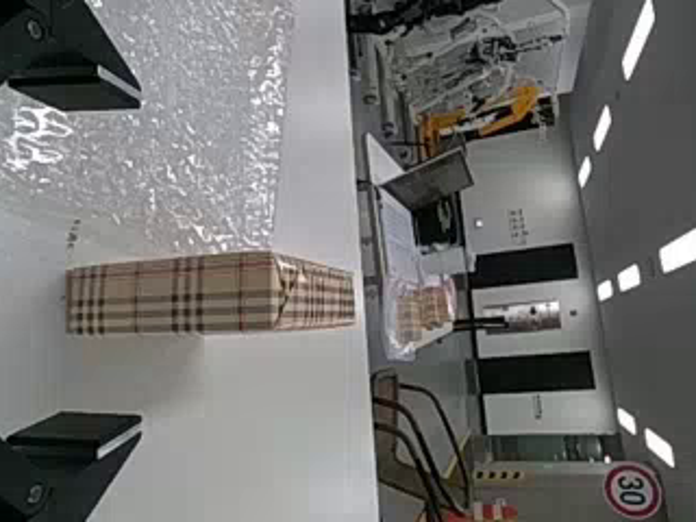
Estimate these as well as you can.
[request] Let me know the depth of the plaid box seen at 183,294.
A: 14.6 in
B: 7.7 in
[reply] B
[request] Find the distance between the plaid box seen at 183,294 and the surface at 35,112.
A: 4.2 in
B: 2.9 in
[reply] A
[request] What's the difference between how far the surface at 644,135 is and how far the surface at 35,112 is from the camera?
A: 167.4 in
B: 349.5 in
[reply] A
[request] Tell me the distance from the viewpoint to the surface at 105,383.
A: 4.3 in
B: 8.8 in
C: 2.1 in
[reply] B
[request] Order the surface at 412,146 and the surface at 331,436 by distance to the camera: which is closest?
A: the surface at 412,146
B: the surface at 331,436
[reply] B
[request] Need the farther of the surface at 505,242 and the surface at 64,262 from the camera.
A: the surface at 505,242
B: the surface at 64,262
[reply] A
[request] what is distance between the surface at 412,146 and the surface at 105,383
A: 105.9 in
B: 196.7 in
C: 678.5 in
D: 365.3 in
[reply] B
